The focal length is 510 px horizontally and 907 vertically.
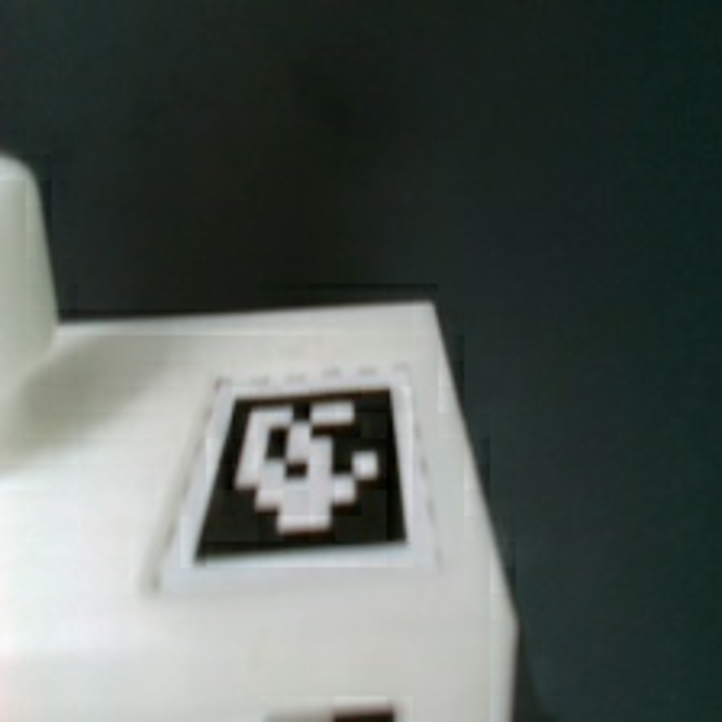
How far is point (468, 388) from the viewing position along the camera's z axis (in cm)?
14.6
